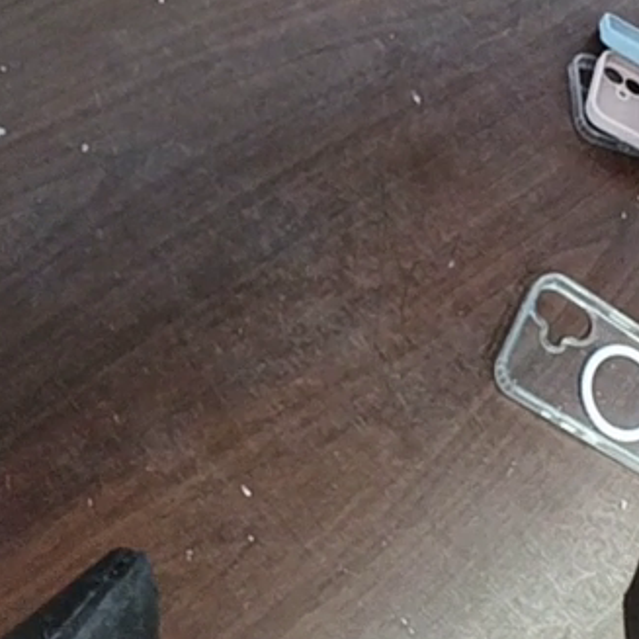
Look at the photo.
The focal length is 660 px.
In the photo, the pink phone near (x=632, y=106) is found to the right of the gripper.
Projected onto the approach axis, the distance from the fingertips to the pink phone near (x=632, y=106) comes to 14.7 inches.
